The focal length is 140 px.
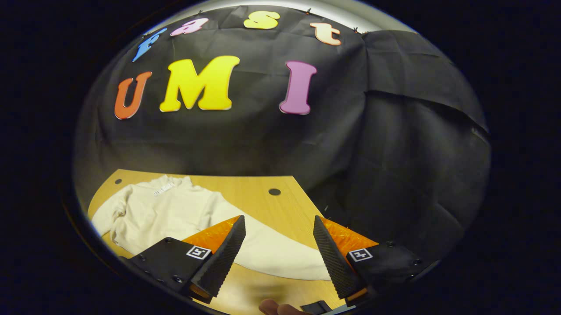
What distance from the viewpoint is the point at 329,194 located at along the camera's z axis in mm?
1032

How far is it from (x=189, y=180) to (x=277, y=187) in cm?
41.9

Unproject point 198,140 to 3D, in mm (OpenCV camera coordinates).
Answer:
(-417, -117, 613)

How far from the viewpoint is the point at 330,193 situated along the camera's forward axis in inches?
40.35

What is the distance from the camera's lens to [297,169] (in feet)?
2.804

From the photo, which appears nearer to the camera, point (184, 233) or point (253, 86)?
point (184, 233)

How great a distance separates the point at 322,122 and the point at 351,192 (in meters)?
0.528

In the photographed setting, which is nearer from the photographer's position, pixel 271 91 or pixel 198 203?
pixel 198 203

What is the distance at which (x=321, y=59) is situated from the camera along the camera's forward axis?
22.87 inches

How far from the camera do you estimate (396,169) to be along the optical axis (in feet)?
1.782

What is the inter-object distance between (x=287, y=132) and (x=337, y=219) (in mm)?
756

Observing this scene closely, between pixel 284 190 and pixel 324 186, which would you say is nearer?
pixel 284 190

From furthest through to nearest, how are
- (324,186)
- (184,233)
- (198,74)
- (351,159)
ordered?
(324,186), (351,159), (198,74), (184,233)

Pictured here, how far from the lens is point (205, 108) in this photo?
55.8 cm

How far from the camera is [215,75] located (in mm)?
499

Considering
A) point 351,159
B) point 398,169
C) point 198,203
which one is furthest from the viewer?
point 351,159

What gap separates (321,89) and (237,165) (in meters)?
0.666

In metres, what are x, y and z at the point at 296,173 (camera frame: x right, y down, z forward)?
(0.088, 0.084, 0.862)

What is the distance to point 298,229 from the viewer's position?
1.319 ft

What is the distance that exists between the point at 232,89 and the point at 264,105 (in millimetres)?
186

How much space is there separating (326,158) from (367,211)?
46.2cm

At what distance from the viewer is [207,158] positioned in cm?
66.6

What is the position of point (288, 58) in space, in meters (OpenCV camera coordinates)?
(0.036, -0.616, 0.552)
